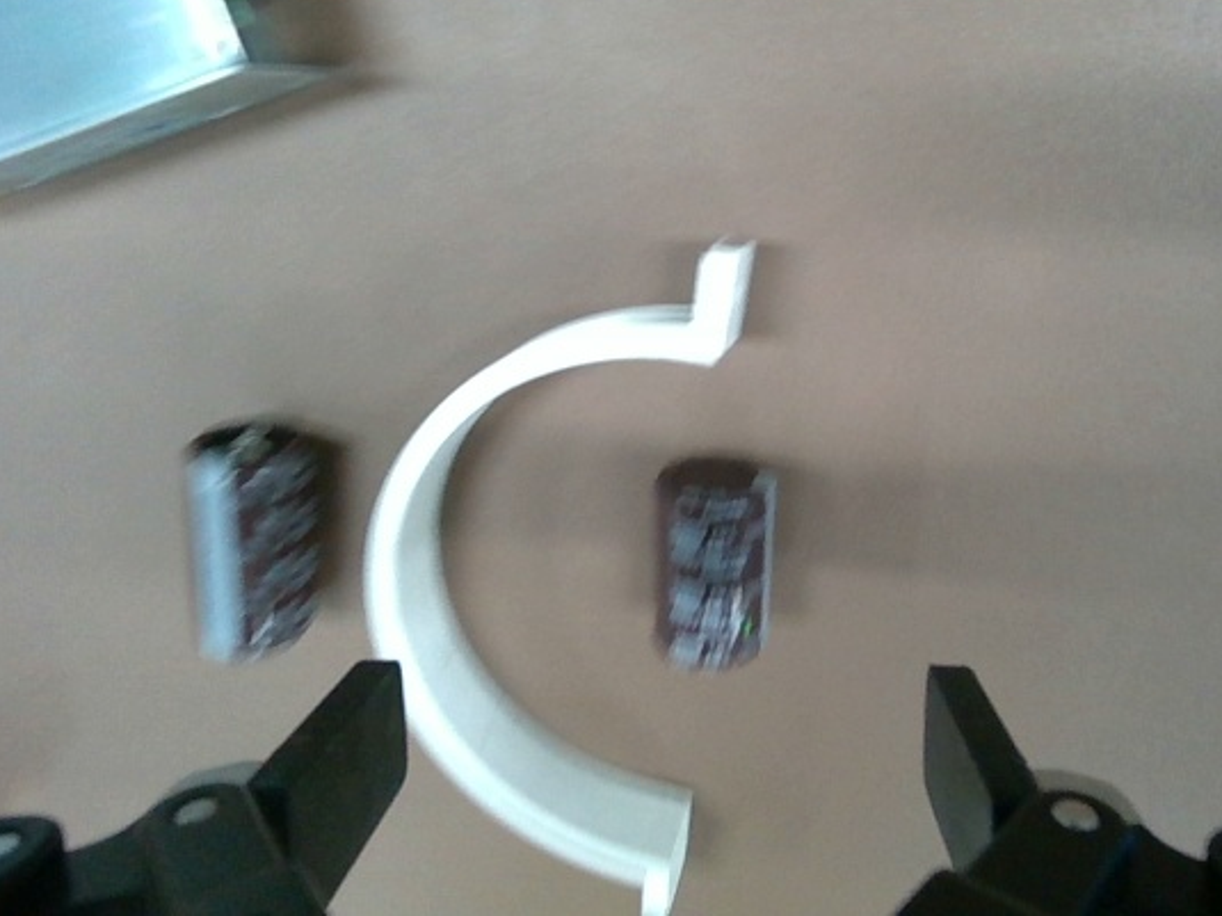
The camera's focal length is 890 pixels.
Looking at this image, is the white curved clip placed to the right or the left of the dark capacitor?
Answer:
Left
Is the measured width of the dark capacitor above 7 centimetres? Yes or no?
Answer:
No
